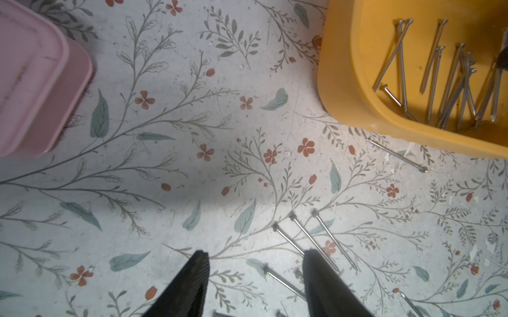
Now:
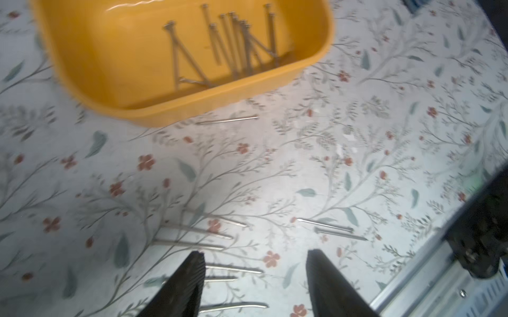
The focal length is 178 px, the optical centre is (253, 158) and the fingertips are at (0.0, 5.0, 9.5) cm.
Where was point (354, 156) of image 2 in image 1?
[483, 268]
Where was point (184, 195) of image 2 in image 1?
[321, 202]
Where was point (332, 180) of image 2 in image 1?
[450, 277]
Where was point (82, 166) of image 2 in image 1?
[254, 114]
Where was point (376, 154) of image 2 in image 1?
[503, 280]
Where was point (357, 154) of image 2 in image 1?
[486, 269]
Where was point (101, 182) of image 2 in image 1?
[262, 140]
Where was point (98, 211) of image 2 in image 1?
[245, 166]
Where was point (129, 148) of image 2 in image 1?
[300, 124]
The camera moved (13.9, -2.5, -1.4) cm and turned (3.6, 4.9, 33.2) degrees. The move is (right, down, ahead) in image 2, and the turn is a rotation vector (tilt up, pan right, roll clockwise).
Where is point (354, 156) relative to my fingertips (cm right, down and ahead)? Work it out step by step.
Same point in image 1: (483, 268)
Lens distortion: small
Without the rotation = (483, 268) rotated by (-3.6, -4.9, -33.2) degrees = (472, 141)
Disparity in x = 472 - 354 = 118 px
Pixels from centre = 472 - 253 = 219 px
Depth = (focal length · move right - pixels from centre · move ahead) / disparity = (178 · 13.9 - 219 · (-1.4)) / 118 = (2474.2 - (-306.6)) / 118 = 2780.8 / 118 = 23.6 cm
Right of the camera = (x - centre x) · depth / focal length = (354 - 253) · 23.6 / 178 = 13.4 cm
Down from the camera = (y - centre y) · depth / focal length = (156 - 158) · 23.6 / 178 = -0.3 cm
Offset = (right, down, depth) - fingertips = (13.4, -0.3, 23.6) - (0.0, 5.0, 9.5) = (13.4, -5.3, 14.1) cm
Would closing now pinch that exact spot? no
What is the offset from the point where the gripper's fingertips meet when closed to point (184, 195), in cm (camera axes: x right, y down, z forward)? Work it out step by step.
Same point in image 1: (321, 202)
Lens distortion: small
Without the rotation = (321, 202) rotated by (-3.6, -4.9, -33.2) degrees = (321, 172)
Disparity in x = 321 - 184 = 137 px
Pixels from centre = 321 - 253 = 68 px
Depth = (focal length · move right - pixels from centre · move ahead) / disparity = (178 · 13.9 - 68 · (-1.4)) / 137 = (2474.2 - (-95.2)) / 137 = 2569.4 / 137 = 18.8 cm
Right of the camera ≈ -7.3 cm
Down from the camera ≈ 3.7 cm
Offset = (right, down, depth) - fingertips = (-7.3, 3.7, 18.8) - (0.0, 5.0, 9.5) = (-7.3, -1.3, 9.3) cm
Would closing now pinch that exact spot? no
